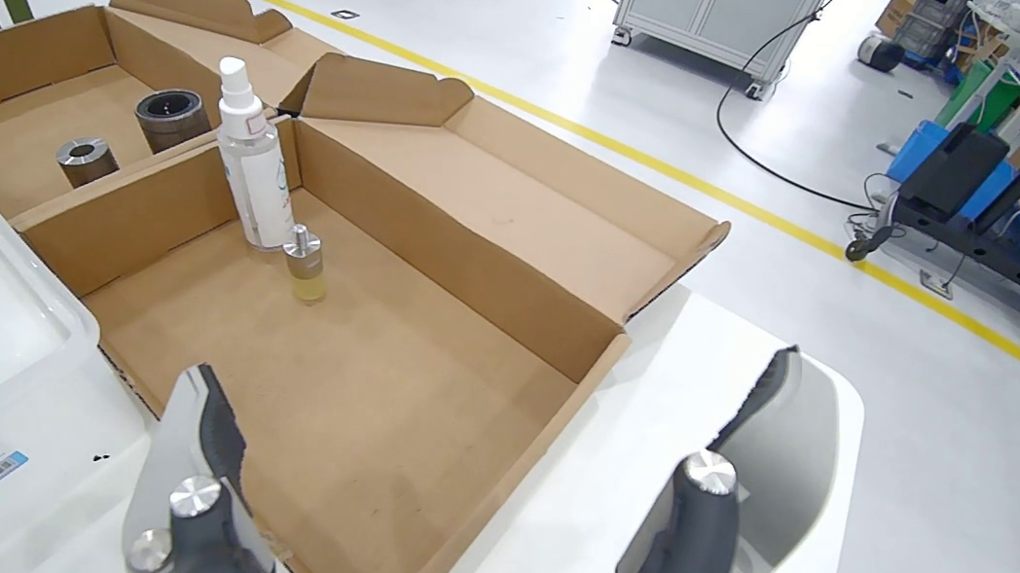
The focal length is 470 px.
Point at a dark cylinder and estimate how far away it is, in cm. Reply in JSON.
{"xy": [168, 118], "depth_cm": 35.6}
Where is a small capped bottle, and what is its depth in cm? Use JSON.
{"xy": [304, 268], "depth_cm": 33.0}
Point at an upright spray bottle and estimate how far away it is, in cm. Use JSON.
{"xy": [252, 161], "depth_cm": 31.6}
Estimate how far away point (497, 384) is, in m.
0.333
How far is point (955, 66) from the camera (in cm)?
328.9
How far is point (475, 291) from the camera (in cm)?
36.1
